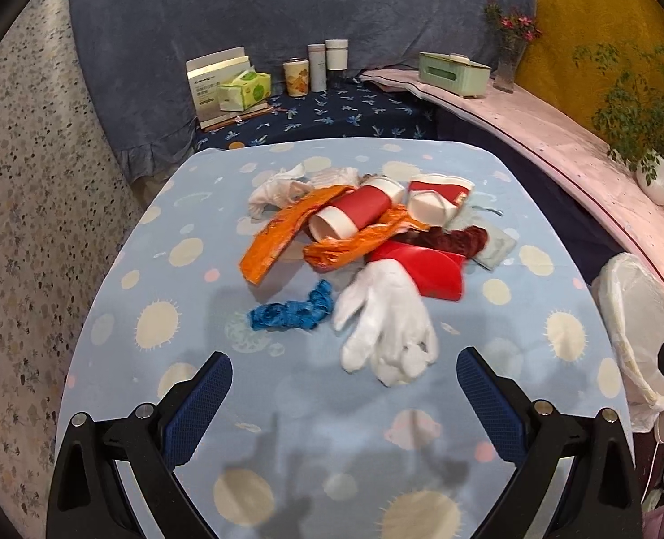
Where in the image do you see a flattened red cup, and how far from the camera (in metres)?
(427, 266), 0.245 metres

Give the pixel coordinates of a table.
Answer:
[117,320]

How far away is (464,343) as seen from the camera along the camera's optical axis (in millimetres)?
224

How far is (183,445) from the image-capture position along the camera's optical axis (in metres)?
0.063

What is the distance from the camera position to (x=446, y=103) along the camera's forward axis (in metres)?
0.596

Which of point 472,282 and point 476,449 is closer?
point 476,449

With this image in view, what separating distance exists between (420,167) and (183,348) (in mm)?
418

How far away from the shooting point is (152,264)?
31.6 centimetres

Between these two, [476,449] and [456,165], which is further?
[456,165]

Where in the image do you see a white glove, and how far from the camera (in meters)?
(386, 320), 0.225 meters

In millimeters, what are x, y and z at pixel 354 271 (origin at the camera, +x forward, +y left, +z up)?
(285, -23, -2)

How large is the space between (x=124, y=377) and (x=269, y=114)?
74.3cm

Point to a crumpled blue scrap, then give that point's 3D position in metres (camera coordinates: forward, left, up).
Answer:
(292, 311), at (0.243, 0.035, -0.038)

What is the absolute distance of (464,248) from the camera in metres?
0.237

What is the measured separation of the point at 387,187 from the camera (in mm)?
273

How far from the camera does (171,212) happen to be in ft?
1.284

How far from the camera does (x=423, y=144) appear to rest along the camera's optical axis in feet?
1.546

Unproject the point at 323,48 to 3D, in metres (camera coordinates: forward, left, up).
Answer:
(0.740, 0.038, 0.778)

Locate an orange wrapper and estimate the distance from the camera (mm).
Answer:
(274,244), 246 mm

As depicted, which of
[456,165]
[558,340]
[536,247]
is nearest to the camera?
[558,340]

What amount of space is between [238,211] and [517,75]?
1.356m

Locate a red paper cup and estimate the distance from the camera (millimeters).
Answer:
(359,210), 264 millimeters

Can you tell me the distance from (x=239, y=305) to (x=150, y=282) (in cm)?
14.1
